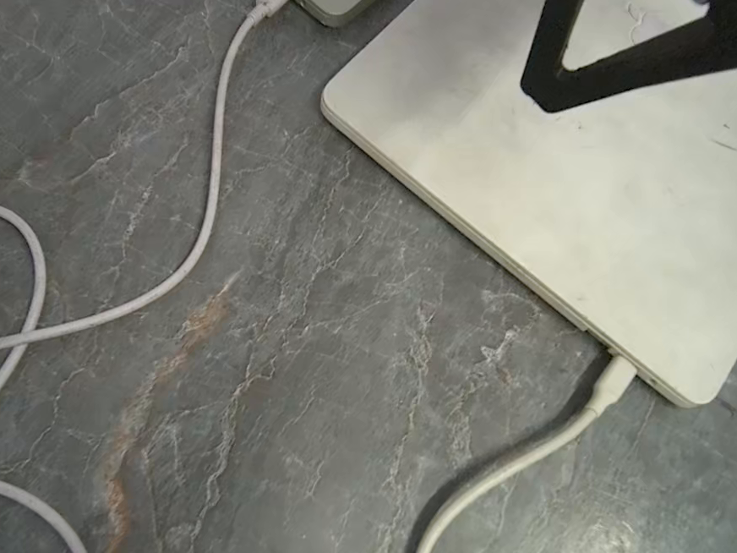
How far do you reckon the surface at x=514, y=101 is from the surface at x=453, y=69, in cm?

3.3 centimetres

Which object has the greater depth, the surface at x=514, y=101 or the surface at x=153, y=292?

The surface at x=514, y=101

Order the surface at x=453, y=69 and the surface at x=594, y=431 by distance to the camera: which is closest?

The surface at x=594, y=431

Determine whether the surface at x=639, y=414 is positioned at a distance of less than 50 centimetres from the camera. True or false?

True

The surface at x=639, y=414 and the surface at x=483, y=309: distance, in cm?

7.8 centimetres

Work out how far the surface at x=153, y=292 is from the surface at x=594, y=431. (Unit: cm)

19.4 centimetres

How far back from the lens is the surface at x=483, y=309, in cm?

25.9 centimetres

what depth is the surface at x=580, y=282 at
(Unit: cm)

26.0 centimetres

